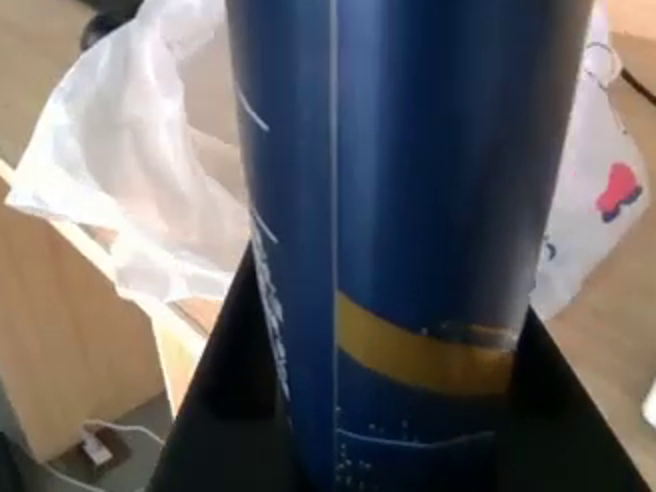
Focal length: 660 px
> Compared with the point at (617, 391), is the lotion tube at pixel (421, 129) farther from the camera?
No.
